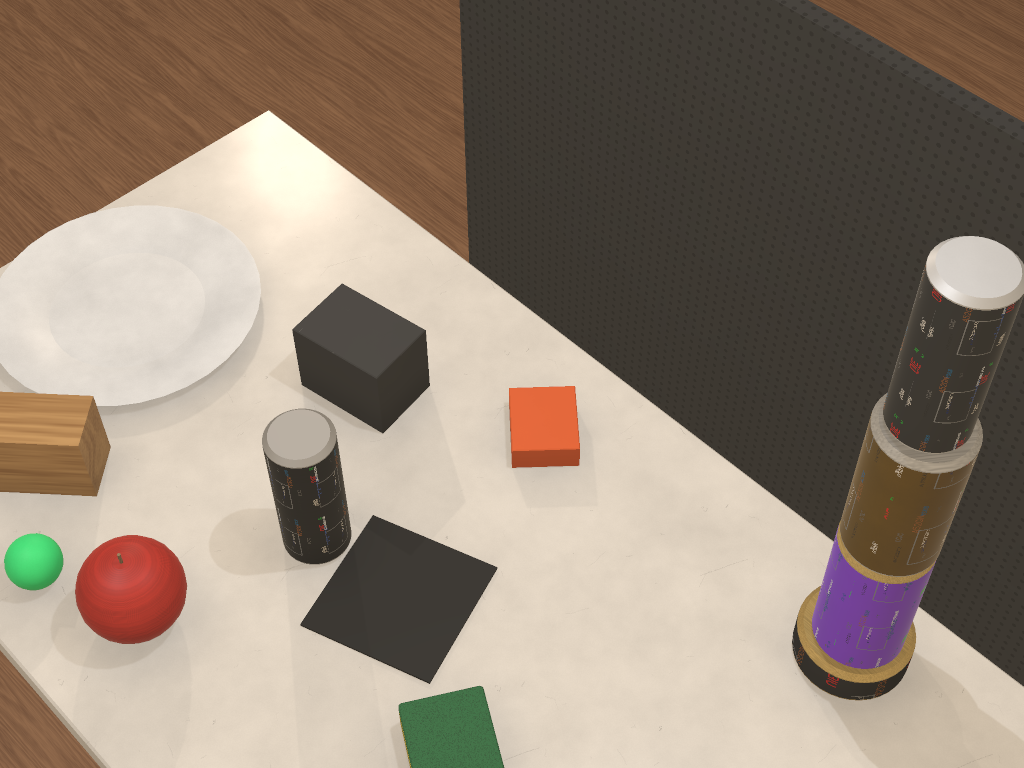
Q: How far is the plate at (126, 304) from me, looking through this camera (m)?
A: 1.35 m
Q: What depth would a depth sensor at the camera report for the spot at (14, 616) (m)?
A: 1.16 m
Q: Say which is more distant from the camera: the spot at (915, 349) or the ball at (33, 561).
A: the ball at (33, 561)
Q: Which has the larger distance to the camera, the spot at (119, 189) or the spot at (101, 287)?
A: the spot at (119, 189)
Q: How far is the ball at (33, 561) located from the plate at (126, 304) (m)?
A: 0.29 m
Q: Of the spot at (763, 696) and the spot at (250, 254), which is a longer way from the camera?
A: the spot at (250, 254)
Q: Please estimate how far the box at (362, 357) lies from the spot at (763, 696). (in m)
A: 0.40 m
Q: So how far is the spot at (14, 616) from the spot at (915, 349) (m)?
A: 0.70 m
